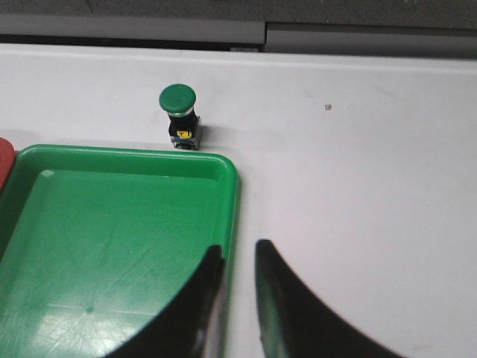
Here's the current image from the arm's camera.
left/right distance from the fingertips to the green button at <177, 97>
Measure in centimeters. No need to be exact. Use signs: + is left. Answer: +7
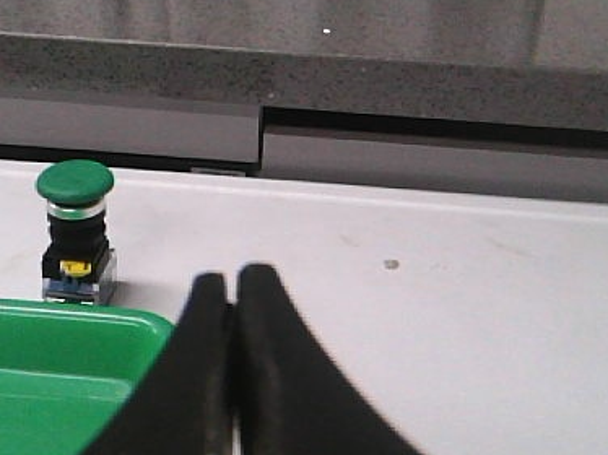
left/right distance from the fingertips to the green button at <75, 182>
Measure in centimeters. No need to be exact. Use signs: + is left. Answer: +8
